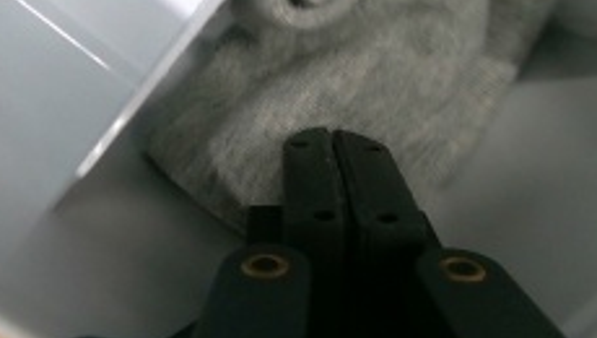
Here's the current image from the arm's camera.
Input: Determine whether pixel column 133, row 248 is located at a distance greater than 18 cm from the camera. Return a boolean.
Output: false
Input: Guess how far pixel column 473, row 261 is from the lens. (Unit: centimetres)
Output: 7.0
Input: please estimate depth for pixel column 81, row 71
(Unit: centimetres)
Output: 12.0
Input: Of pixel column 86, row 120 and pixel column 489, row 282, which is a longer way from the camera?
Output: pixel column 86, row 120
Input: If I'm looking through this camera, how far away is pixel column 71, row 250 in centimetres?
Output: 7.7
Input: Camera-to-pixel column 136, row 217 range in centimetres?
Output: 8.6
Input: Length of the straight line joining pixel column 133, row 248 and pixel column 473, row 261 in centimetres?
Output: 4.5
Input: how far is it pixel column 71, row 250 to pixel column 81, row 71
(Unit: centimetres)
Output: 5.6
